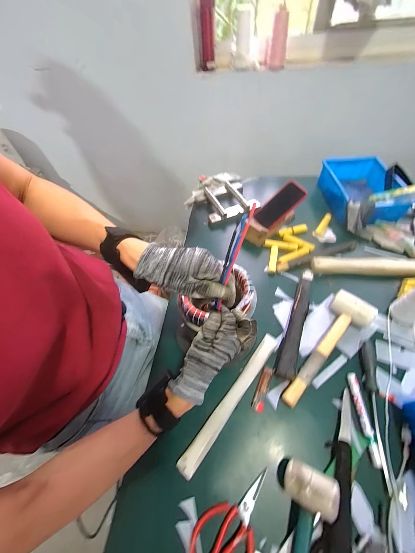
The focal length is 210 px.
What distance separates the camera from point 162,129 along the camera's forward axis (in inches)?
49.74

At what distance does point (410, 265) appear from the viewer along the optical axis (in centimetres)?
54.3

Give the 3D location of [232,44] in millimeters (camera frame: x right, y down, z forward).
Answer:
(101, -950, 865)

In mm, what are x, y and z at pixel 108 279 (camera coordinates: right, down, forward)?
(-171, 5, 364)

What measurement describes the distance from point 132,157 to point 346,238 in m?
1.334

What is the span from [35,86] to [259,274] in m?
1.450

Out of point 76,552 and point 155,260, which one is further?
point 76,552

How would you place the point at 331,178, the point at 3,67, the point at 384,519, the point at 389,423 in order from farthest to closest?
the point at 3,67 → the point at 331,178 → the point at 389,423 → the point at 384,519

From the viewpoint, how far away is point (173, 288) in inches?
10.37

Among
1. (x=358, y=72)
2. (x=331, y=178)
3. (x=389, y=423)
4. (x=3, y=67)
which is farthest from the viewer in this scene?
(x=3, y=67)

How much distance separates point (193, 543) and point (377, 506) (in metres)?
0.291

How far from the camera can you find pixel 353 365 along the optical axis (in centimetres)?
45.5

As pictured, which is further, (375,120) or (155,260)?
(375,120)

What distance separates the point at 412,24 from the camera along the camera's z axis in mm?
840

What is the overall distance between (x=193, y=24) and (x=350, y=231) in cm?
100.5

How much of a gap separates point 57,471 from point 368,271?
2.403ft

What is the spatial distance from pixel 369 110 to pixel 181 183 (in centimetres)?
107.6

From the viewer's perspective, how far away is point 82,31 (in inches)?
36.47

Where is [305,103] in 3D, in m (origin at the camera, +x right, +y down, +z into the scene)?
(0.506, -0.893, 1.092)

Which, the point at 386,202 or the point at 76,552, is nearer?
the point at 386,202

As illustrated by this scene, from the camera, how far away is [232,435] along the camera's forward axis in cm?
40.9

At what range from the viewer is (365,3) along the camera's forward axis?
72.4 cm

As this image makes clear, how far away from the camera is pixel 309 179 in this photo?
876 millimetres
